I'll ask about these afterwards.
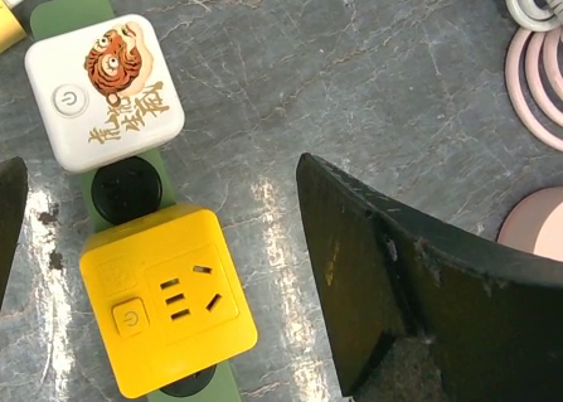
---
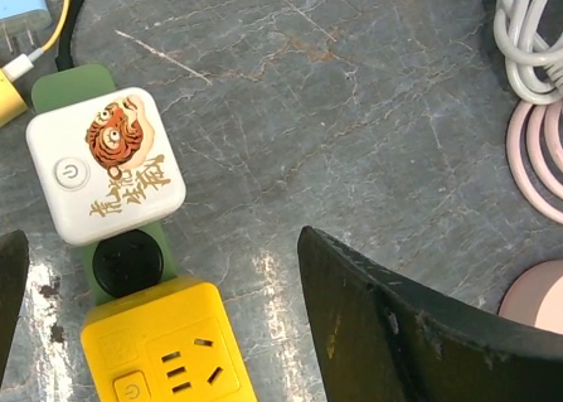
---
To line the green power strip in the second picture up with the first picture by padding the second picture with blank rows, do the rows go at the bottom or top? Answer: bottom
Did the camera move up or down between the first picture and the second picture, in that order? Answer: up
